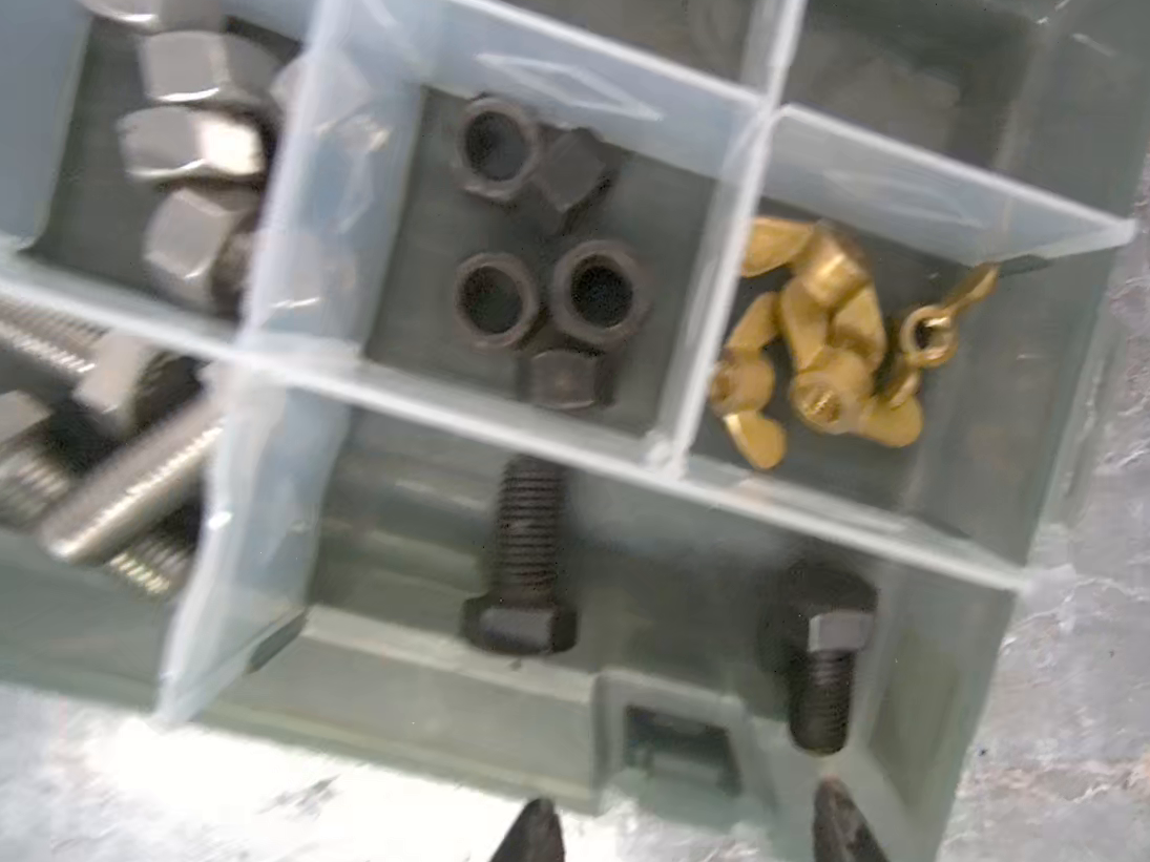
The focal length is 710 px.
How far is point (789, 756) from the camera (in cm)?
18.1
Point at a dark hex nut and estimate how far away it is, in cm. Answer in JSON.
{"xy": [575, 169], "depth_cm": 15.1}
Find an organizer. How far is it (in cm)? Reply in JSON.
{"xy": [861, 29], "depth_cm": 17.6}
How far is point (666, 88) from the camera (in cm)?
12.4
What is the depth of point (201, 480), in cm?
14.9
